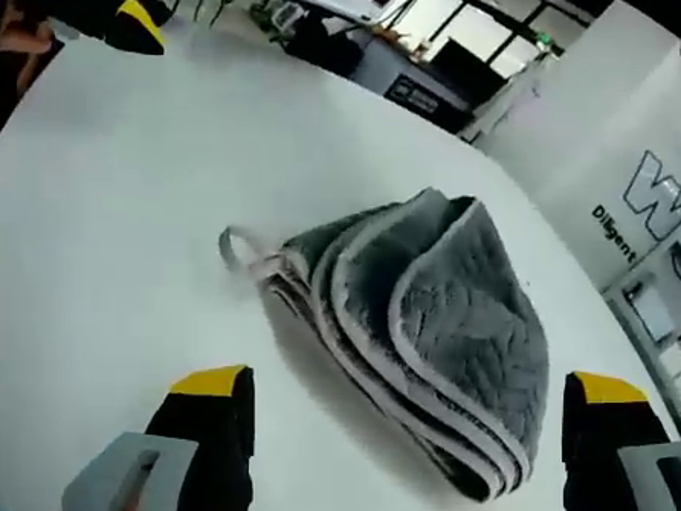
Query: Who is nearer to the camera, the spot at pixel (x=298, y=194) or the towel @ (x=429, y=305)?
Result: The towel @ (x=429, y=305), by the look of it.
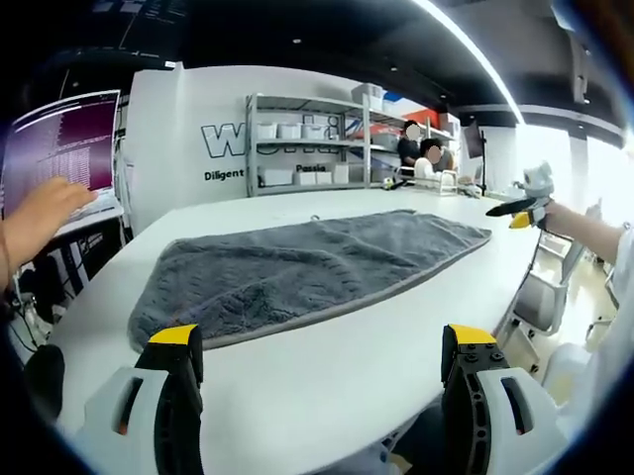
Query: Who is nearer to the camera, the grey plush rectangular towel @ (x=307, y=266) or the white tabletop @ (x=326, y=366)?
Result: The white tabletop, by the look of it.
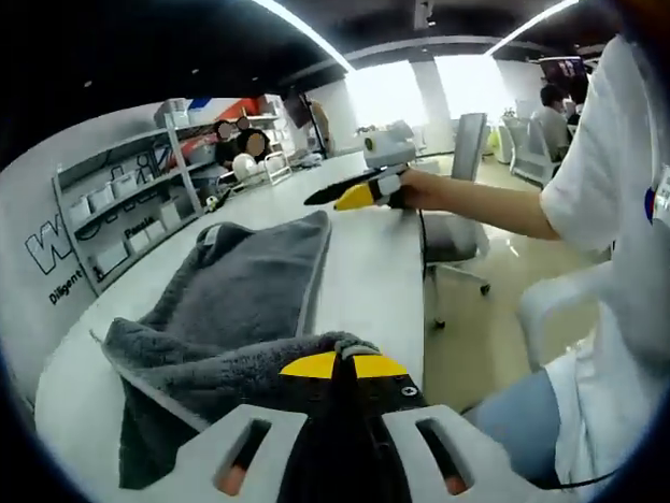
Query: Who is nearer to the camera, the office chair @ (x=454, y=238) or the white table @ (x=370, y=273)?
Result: The white table, by the look of it.
